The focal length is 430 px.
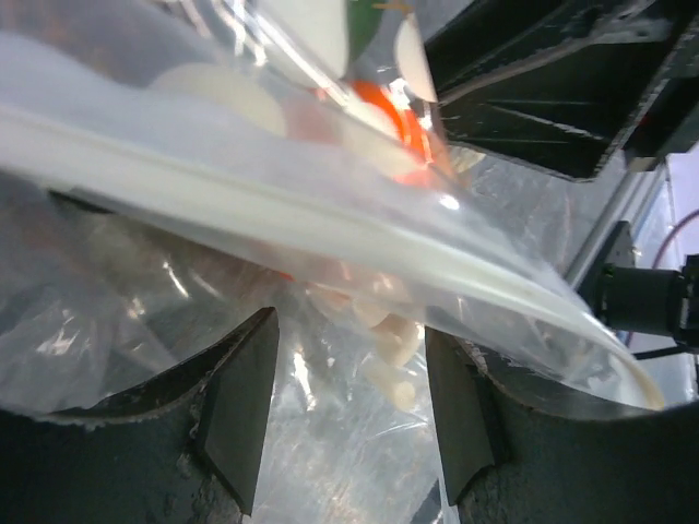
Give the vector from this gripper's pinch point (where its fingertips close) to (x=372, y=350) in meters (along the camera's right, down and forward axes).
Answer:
(0.011, 0.028, 0.073)

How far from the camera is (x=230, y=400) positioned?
0.303 ft

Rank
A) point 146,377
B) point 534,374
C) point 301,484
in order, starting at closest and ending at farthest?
point 534,374
point 146,377
point 301,484

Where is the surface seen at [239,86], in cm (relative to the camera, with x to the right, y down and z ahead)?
(-2.7, -4.1, 9.9)

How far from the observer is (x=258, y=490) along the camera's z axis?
0.591 feet

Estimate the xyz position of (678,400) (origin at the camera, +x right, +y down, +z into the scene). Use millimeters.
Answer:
(546, 235, 713)

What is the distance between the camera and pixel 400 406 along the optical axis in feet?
0.765

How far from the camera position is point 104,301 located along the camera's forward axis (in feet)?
0.455

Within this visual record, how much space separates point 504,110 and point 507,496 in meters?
0.131

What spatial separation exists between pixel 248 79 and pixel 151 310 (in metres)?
0.090

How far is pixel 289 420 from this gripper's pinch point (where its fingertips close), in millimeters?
72

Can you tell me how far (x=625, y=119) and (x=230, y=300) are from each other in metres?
0.153

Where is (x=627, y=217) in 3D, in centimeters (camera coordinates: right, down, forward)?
(31.8, -5.1, 49.4)

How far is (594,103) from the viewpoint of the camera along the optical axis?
5.73 inches

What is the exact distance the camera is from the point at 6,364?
0.122 m

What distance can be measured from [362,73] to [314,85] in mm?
24

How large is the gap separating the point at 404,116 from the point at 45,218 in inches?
4.61

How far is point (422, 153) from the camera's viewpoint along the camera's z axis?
0.152 m

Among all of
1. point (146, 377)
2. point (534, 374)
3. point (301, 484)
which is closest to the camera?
point (534, 374)

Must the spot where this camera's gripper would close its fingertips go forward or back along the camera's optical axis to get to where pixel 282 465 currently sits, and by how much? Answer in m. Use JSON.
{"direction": "forward", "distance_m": 0.039}

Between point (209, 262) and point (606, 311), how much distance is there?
0.388m

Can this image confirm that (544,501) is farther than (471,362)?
No

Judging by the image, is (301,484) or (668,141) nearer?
(668,141)

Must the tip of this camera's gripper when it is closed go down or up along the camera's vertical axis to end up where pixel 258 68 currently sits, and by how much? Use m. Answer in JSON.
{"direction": "up", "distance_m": 0.066}

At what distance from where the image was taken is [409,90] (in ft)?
0.468

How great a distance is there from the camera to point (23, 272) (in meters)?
0.124

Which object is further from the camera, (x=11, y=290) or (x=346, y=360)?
(x=346, y=360)
